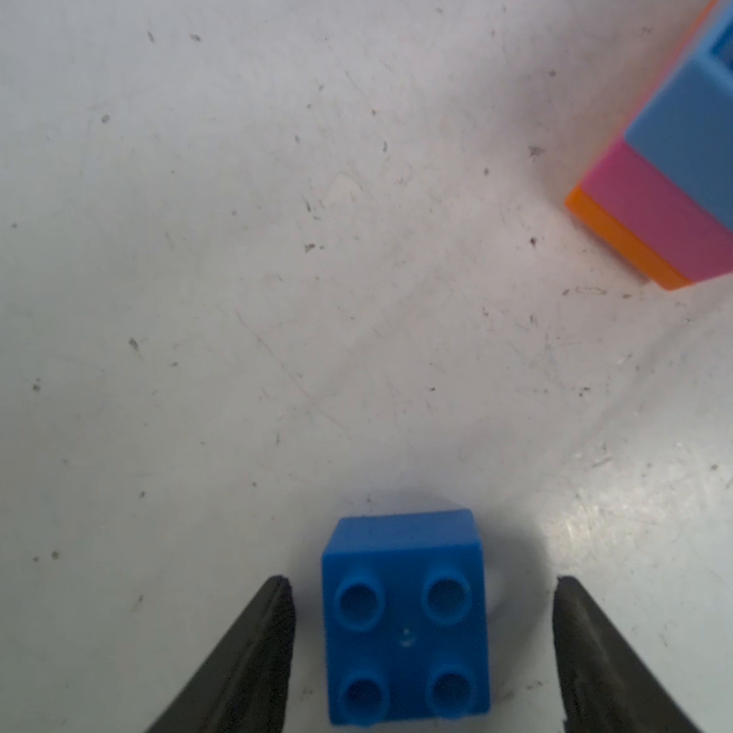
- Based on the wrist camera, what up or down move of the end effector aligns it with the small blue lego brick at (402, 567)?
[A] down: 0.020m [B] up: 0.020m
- [B]
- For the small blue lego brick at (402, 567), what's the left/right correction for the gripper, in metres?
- Left: 0.004m.
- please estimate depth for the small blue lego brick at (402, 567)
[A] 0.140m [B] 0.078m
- [B]
